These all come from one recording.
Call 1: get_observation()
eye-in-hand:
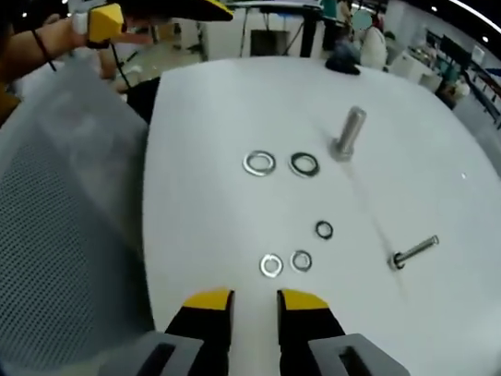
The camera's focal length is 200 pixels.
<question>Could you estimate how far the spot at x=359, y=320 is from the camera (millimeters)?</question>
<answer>116 millimetres</answer>
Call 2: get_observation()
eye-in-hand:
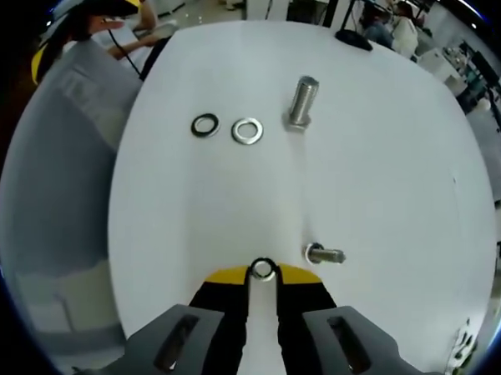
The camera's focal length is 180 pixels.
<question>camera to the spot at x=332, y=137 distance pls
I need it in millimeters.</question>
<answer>188 millimetres</answer>
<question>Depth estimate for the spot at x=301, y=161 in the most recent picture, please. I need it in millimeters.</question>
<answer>178 millimetres</answer>
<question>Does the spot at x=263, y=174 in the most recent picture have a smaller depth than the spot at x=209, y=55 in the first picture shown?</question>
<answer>Yes</answer>
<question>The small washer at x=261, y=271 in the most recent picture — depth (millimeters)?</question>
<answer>117 millimetres</answer>
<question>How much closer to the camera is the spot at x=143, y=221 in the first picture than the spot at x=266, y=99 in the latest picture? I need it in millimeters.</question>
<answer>38 millimetres</answer>
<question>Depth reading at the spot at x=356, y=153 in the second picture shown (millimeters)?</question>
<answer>182 millimetres</answer>
